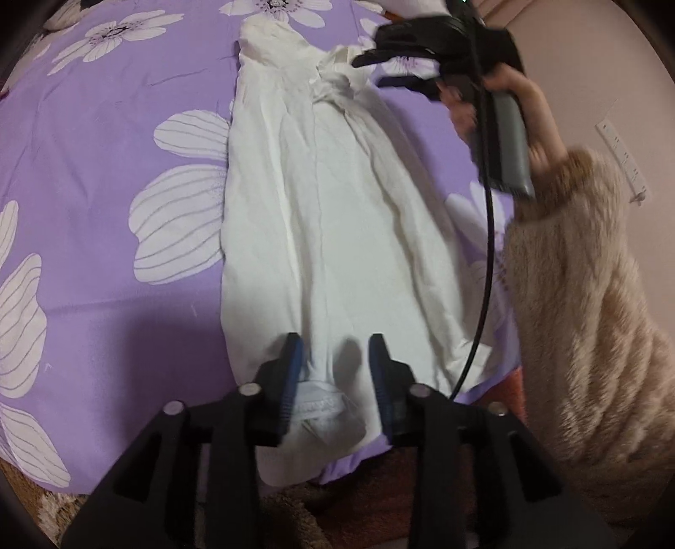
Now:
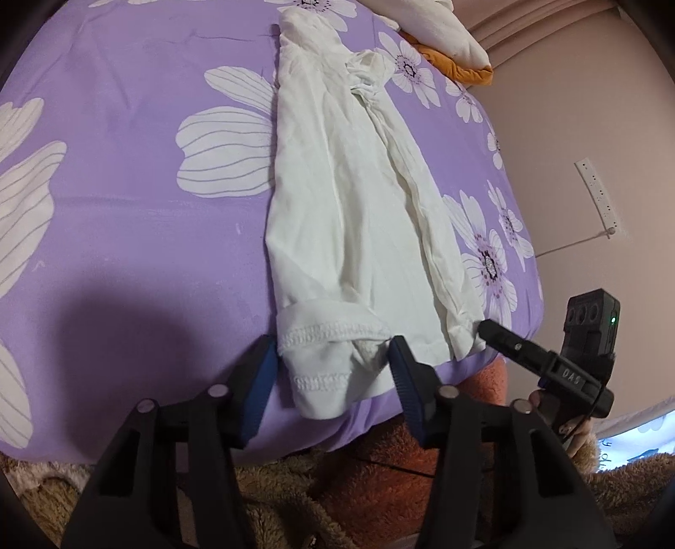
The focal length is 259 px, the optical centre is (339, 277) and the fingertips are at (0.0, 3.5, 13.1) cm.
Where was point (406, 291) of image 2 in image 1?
[393, 336]
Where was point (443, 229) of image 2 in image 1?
[438, 250]
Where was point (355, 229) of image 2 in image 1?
[308, 294]
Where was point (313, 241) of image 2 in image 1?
[265, 318]
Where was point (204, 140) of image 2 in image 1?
[155, 218]
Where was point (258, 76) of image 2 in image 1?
[213, 114]
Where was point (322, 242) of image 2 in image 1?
[276, 316]
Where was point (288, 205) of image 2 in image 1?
[235, 281]
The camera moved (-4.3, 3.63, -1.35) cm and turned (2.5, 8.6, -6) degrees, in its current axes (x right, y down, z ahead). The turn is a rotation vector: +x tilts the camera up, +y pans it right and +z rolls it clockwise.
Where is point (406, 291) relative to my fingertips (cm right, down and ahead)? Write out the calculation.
In image 1: (393, 336)
Lens distortion: small
Without the rotation = (393, 336) rotated by (-2.5, -8.6, 6) degrees = (347, 350)
Disparity in x = 347 − 406 = -59 px
Pixels from centre = 347 − 339 = 8 px
Depth = (focal length × move right − pixels from centre × move ahead) / disparity = (259 × (-4.3) − 8 × (-1.35)) / (-59) = (-1113.7 − (-10.8)) / (-59) = -1102.9 / (-59) = 18.7 cm
Right of the camera ≈ 5.0 cm
Down from the camera ≈ 1.0 cm
From the fingertips = (right, down, depth) − fingertips = (5.0, 1.0, 18.7) − (0.0, 3.5, 13.1) = (5.0, -2.5, 5.6) cm
Between the fingers? no
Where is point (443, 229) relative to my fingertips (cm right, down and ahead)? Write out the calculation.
In image 1: (438, 250)
Lens distortion: small
Without the rotation = (438, 250) rotated by (-2.5, -8.6, 6) degrees = (397, 270)
Disparity in x = 397 − 443 = -46 px
Pixels from centre = 397 − 339 = 58 px
Depth = (focal length × move right − pixels from centre × move ahead) / disparity = (259 × (-4.3) − 58 × (-1.35)) / (-46) = (-1113.7 − (-78.3)) / (-46) = -1035.4 / (-46) = 22.5 cm
Right of the camera ≈ 9.6 cm
Down from the camera ≈ -4.5 cm
From the fingertips = (right, down, depth) − fingertips = (9.6, -4.5, 22.5) − (0.0, 3.5, 13.1) = (9.6, -8.0, 9.4) cm
Between the fingers? no
